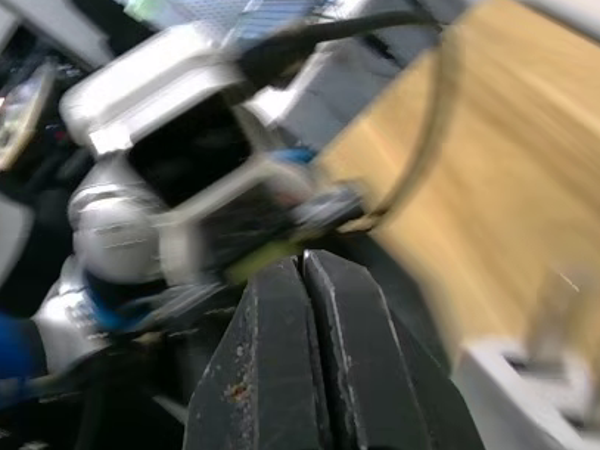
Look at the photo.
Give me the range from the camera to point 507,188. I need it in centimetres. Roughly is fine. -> About 48cm.
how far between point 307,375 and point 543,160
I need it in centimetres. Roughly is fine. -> My estimate is 46cm.
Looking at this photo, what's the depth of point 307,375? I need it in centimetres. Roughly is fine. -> Estimated at 7cm.
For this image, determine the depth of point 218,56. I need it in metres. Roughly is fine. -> Depth: 0.17m.
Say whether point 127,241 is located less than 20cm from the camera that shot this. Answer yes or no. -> no
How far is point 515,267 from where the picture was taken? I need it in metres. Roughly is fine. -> Somewhere near 0.44m.
